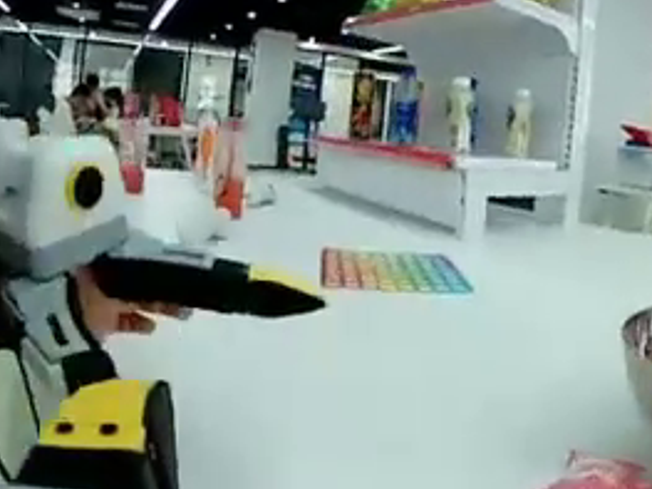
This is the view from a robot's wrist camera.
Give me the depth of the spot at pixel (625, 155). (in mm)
2543 mm
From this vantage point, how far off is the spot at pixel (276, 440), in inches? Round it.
14 in
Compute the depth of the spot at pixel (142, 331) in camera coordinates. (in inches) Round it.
14 in
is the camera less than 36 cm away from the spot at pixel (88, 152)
yes
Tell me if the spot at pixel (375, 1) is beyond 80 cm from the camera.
yes
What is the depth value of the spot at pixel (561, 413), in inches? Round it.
15 in
